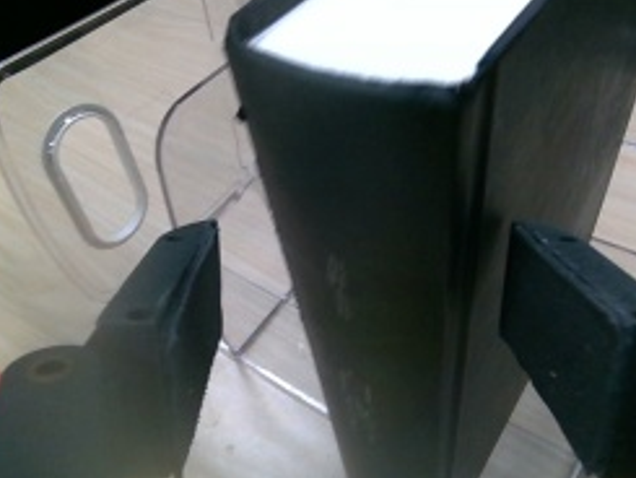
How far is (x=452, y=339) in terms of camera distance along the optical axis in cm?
9.5

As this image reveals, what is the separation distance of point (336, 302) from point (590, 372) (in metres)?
0.050

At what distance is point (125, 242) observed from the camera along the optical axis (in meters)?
0.347

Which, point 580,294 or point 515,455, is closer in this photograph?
point 580,294

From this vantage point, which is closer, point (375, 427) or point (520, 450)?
point (375, 427)

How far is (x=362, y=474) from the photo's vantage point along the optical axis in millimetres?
172

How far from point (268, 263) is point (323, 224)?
232mm

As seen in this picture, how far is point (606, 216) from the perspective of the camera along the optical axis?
31.5cm

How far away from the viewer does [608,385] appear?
0.067m

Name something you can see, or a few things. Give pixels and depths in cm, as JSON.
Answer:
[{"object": "black book", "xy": [349, 177], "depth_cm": 8.4}]

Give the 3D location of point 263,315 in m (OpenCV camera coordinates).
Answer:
(-0.029, 0.041, 0.302)

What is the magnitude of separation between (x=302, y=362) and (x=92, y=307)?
12.8 centimetres

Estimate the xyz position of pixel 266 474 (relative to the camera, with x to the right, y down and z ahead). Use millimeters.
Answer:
(-23, 103, 249)

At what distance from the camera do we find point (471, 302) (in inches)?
3.62

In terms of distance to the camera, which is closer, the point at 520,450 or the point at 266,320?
the point at 520,450

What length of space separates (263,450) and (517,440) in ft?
0.366

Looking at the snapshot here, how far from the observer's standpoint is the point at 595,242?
1.000 ft

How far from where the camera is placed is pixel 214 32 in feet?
0.976
